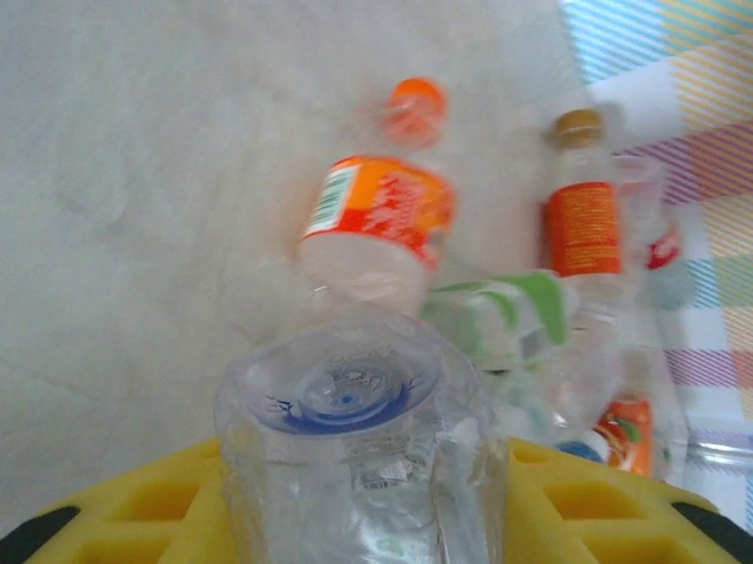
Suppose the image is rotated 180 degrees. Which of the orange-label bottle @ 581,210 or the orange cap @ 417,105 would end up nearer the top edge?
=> The orange-label bottle.
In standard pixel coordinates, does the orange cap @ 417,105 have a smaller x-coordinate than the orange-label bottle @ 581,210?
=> Yes.
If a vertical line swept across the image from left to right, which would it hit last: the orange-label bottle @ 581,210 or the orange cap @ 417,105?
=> The orange-label bottle.
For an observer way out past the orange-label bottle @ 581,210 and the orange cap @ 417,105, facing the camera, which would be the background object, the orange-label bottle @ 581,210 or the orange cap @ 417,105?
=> The orange cap.
